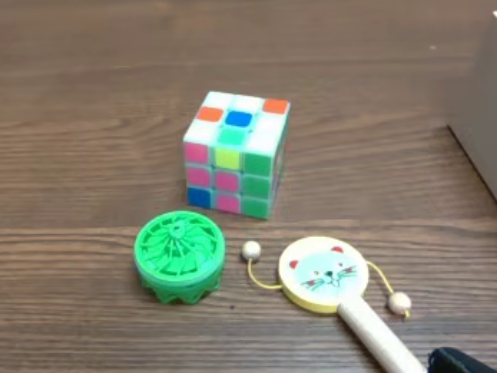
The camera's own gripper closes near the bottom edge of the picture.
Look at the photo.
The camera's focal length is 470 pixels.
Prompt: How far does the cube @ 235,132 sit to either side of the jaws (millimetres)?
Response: Right by 21 millimetres

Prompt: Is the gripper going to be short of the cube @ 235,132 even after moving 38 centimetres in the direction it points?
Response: Nope

